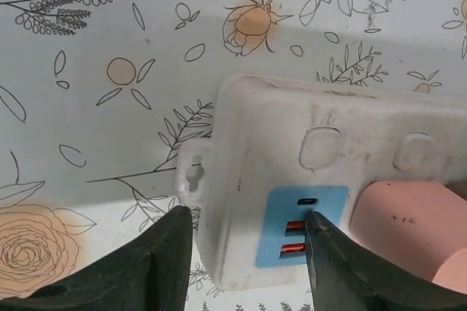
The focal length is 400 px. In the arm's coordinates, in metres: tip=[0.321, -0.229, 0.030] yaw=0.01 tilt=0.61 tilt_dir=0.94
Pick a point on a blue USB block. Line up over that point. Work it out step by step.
Blue USB block: pixel (289, 203)
Spot straight below the gripper: (246, 216)
Gap right in the image ≈ 0.012 m
Gap up in the image ≈ 0.008 m
Image right, in the arm's axes = (cos(yaw), sin(yaw)) = (cos(0.01), sin(0.01)) = (1.000, 0.010)
Image up, in the arm's axes = (-sin(yaw), cos(yaw)) = (-0.010, 1.000)
Move = gap right × image right + gap up × image up = 0.012 × (1.000, 0.010) + 0.008 × (-0.010, 1.000) = (0.012, 0.008) m
Target = tip + move = (0.321, -0.229) + (0.012, 0.008) = (0.333, -0.221) m
Distance to move = √(0.012² + 0.008²) = 0.014 m
Already lined up (within 0.02 m)? 0.014 < 0.02, so yes
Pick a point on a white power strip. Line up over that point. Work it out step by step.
White power strip: pixel (289, 134)
Spot straight below the gripper: (246, 216)
Gap right in the image ≈ 0.010 m
Gap up in the image ≈ 0.034 m
Image right, in the arm's axes = (cos(yaw), sin(yaw)) = (cos(0.01), sin(0.01)) = (1.000, 0.010)
Image up, in the arm's axes = (-sin(yaw), cos(yaw)) = (-0.010, 1.000)
Move = gap right × image right + gap up × image up = 0.010 × (1.000, 0.010) + 0.034 × (-0.010, 1.000) = (0.010, 0.034) m
Target = tip + move = (0.321, -0.229) + (0.010, 0.034) = (0.331, -0.195) m
Distance to move = √(0.010² + 0.034²) = 0.035 m
Already lined up (within 0.02 m)? 0.035 ≥ 0.02, so no
